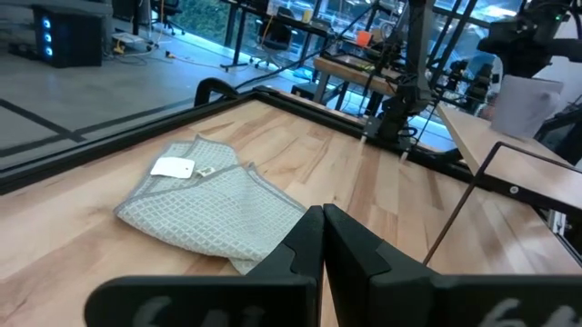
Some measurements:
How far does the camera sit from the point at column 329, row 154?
Looks like 24.1 in.
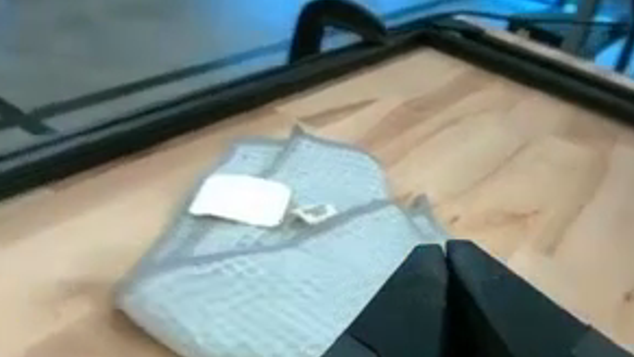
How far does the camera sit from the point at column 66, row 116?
Looks like 93.2 in.
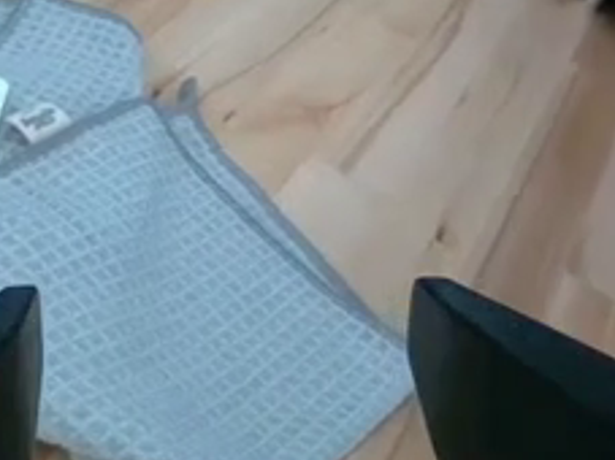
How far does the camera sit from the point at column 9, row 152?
Looks like 14.1 in.
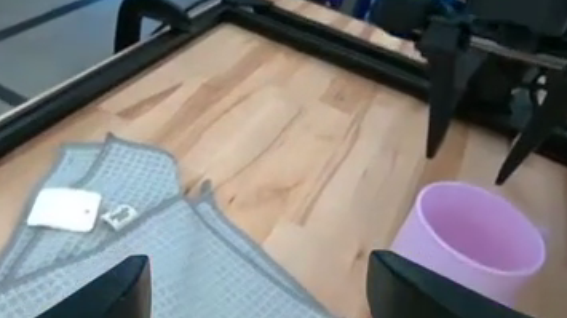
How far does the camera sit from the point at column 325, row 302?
Looks like 15.5 in.
